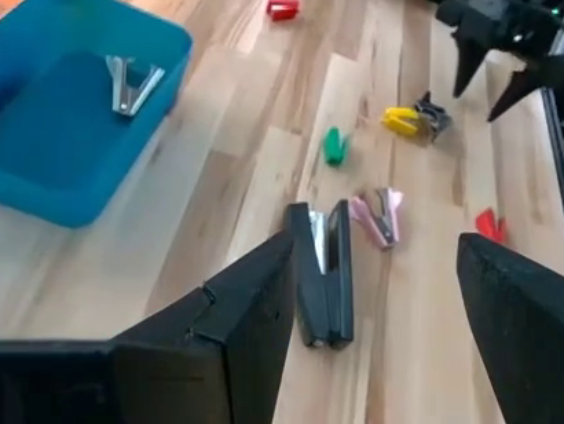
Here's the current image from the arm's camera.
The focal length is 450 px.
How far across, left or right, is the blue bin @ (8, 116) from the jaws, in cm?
28.3 cm left.
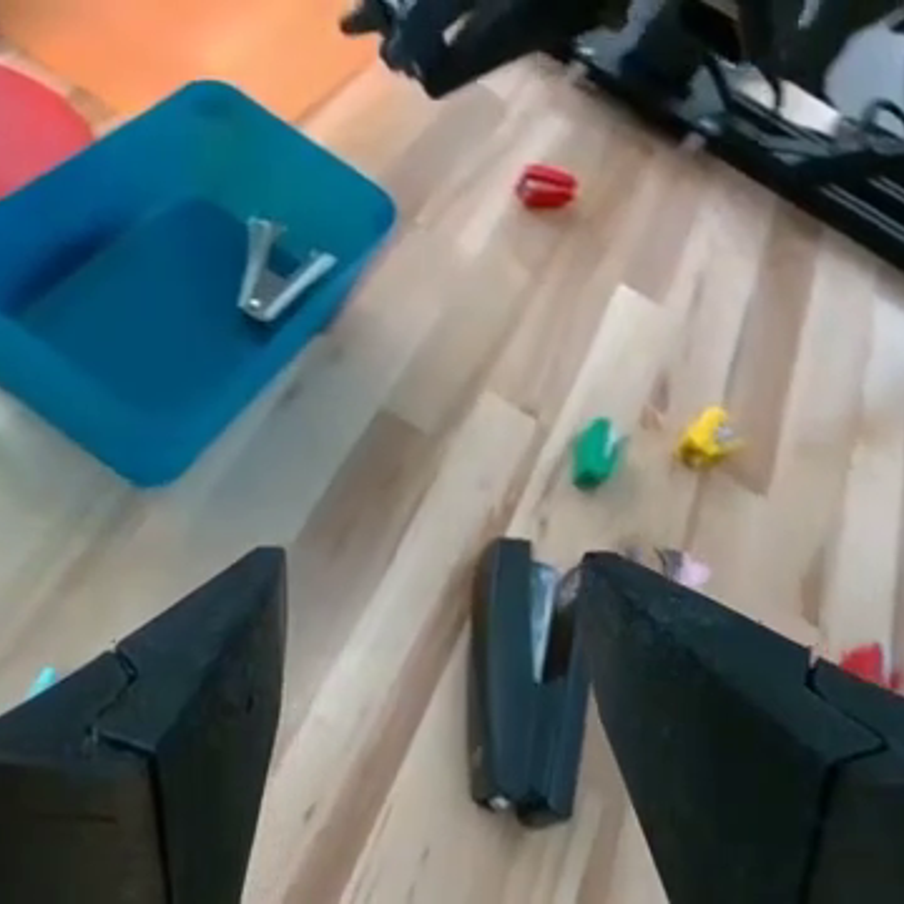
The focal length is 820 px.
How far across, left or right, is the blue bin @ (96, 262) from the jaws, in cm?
14.7 cm left.
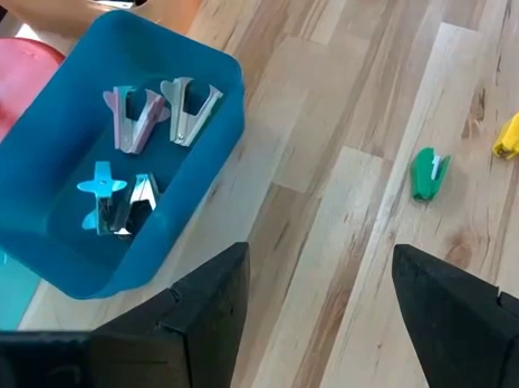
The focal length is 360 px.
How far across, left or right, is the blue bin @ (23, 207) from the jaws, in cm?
22.0 cm left.
